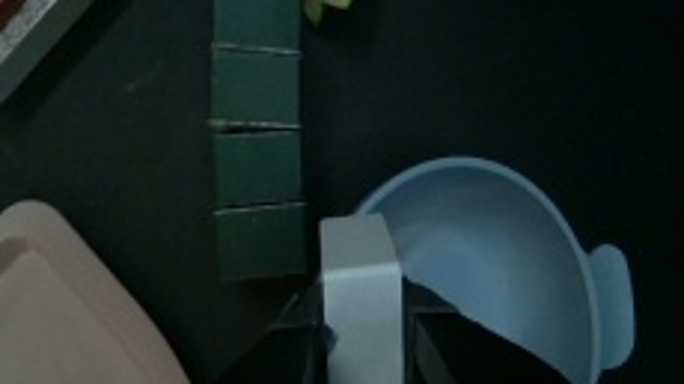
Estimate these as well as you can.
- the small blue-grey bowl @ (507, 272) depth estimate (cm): 26
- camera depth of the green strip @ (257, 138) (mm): 215
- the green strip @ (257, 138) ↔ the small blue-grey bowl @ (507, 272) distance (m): 0.14
